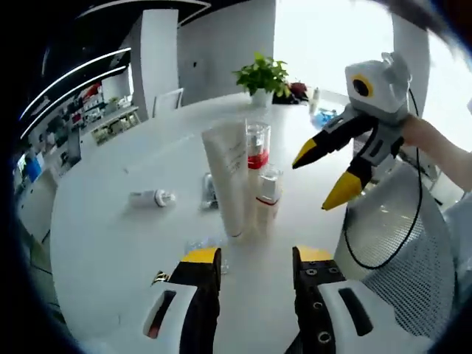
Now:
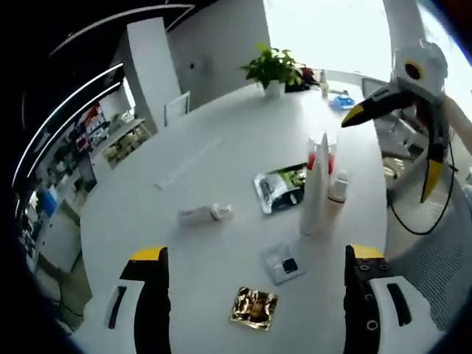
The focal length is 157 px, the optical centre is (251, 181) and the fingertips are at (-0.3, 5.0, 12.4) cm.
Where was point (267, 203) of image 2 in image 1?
[209, 198]
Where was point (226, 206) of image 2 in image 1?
[169, 194]
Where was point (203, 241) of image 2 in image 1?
[143, 224]
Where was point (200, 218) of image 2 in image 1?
[147, 201]
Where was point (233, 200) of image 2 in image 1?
[180, 190]
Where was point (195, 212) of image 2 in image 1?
[143, 195]
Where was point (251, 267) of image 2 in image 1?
[173, 254]
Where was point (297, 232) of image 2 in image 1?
[223, 230]
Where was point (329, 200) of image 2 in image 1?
[257, 200]
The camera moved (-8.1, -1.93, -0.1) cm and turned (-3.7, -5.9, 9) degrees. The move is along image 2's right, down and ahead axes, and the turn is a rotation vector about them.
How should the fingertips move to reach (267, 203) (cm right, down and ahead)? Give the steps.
Same point in image 1: (209, 198)
Lens distortion: small
Corrected for the turn = (209, 198) rotated by (3.7, 5.9, -9) degrees = (228, 193)
Shift in x = 228 - 267 = -39 px
Pixels from centre = 228 - 251 = -23 px
Depth = (focal length * move right - pixels from centre * move ahead) / shift = (157 * (-8.1) - (-23) * (-0.1)) / (-39) = (-1271.7 - 2.3) / (-39) = -1274 / (-39) = 32.7 cm
Right of the camera = (x - centre x) * depth / focal length = (267 - 251) * 32.7 / 157 = 3.3 cm
Down from the camera = (y - centre y) * depth / focal length = (203 - 181) * 32.7 / 157 = 4.6 cm
From the fingertips = (right, down, depth) - fingertips = (3.3, 4.6, 32.7) - (-0.3, 5.0, 12.4) = (3.6, -0.4, 20.3) cm
Would closing now pinch that exact spot? no
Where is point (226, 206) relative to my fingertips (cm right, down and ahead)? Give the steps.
Same point in image 1: (169, 194)
Lens distortion: too large to triangulate
Depth ≈ 30.8 cm
Right of the camera ≈ -5.2 cm
Down from the camera ≈ 5.0 cm
From the fingertips = (right, down, depth) - fingertips = (-5.2, 5.0, 30.8) - (-0.3, 5.0, 12.4) = (-4.9, 0.0, 18.4) cm
Would closing now pinch that exact spot? no
